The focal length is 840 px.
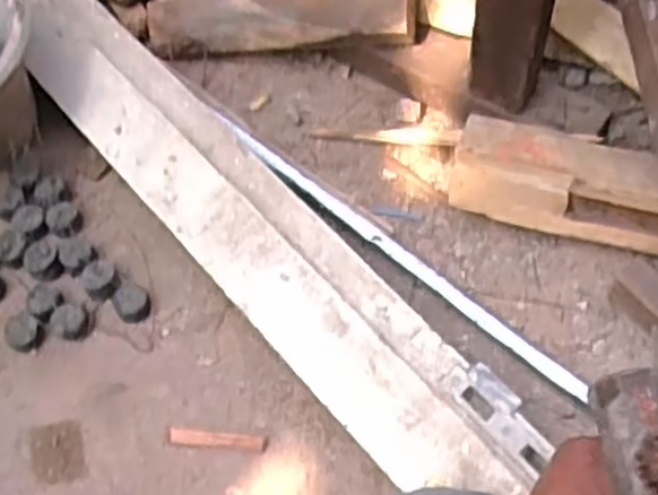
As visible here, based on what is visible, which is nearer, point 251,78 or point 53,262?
point 53,262

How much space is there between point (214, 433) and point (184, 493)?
6.0 cm

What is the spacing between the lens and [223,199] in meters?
0.843

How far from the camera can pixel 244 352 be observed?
2.764ft

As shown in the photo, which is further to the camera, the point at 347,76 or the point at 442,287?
the point at 347,76

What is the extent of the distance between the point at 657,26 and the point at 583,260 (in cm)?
23.7

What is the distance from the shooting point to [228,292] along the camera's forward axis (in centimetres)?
81.4

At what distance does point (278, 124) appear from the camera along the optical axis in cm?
96.8

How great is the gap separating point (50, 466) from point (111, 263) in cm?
20.8

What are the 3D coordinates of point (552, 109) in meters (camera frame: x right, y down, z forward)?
(0.236, -0.146, 0.884)

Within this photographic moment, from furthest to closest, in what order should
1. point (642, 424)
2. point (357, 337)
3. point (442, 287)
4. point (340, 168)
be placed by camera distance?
point (340, 168) > point (442, 287) > point (357, 337) > point (642, 424)

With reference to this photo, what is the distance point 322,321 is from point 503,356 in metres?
0.184

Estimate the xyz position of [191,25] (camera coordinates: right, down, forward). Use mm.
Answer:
(-162, -262, 999)

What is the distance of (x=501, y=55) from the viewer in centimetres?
83.4

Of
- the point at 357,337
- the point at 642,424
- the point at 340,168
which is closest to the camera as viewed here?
the point at 642,424

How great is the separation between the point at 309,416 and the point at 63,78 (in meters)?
0.470

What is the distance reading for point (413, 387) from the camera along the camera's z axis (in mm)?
728

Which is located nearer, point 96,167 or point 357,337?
point 357,337

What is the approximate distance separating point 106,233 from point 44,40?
0.782 ft

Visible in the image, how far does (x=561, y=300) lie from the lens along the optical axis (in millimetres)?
832

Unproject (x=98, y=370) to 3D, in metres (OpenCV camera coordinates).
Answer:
(-0.229, 0.122, 0.840)

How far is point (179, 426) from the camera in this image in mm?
802

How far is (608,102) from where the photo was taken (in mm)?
935
